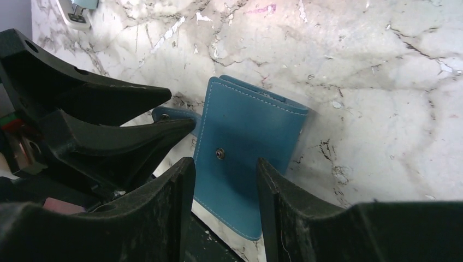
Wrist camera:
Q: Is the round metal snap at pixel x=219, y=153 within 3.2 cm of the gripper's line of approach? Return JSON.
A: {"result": true}
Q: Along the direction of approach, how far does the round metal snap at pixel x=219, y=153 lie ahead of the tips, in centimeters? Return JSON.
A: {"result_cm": 1.9}
